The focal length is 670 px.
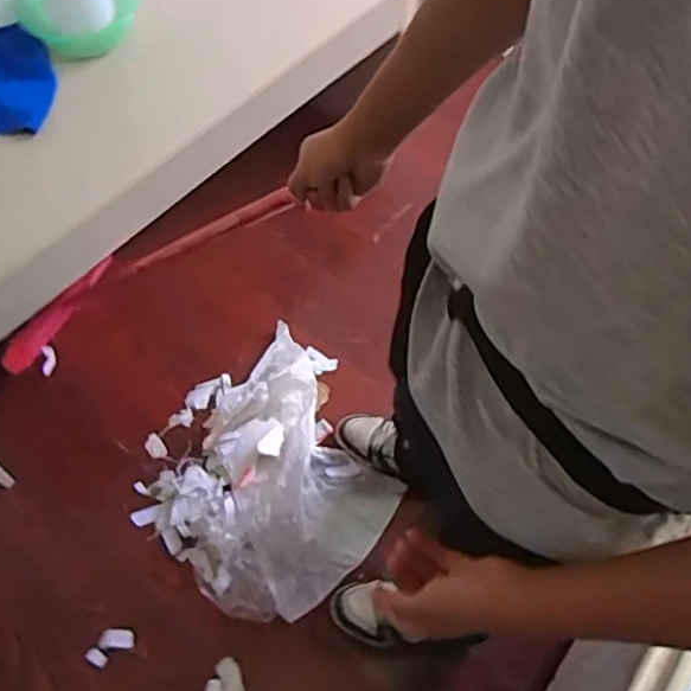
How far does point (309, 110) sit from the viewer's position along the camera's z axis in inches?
51.94

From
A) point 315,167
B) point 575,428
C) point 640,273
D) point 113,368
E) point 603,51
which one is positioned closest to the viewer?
point 603,51

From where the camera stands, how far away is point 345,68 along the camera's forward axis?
1342 mm

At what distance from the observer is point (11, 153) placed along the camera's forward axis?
1.05m

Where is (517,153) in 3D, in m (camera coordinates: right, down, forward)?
(0.088, -0.098, 0.341)

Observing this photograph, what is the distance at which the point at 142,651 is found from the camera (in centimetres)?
116.7

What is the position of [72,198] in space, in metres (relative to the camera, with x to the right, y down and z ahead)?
(-0.404, -0.218, 0.986)

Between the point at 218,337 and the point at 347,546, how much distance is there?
1.826ft

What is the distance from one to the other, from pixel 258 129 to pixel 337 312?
0.43 meters

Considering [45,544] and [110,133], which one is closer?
[110,133]

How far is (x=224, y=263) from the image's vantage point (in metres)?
1.52

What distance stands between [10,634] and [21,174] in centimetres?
79.7

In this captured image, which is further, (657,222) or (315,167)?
(315,167)

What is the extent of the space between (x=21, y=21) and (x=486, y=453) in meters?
1.14

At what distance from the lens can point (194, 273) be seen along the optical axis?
4.912 ft

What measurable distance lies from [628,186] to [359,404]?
3.658 ft

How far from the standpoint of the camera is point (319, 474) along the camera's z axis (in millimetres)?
1295

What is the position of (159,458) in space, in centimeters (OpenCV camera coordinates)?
(-36.6, 22.1, 130.5)

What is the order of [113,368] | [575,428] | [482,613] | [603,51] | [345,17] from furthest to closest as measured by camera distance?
[113,368] → [345,17] → [482,613] → [575,428] → [603,51]

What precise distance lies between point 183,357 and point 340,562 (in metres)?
0.57

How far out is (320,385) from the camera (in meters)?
1.41

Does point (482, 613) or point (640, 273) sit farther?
point (482, 613)

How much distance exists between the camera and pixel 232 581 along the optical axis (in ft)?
3.92
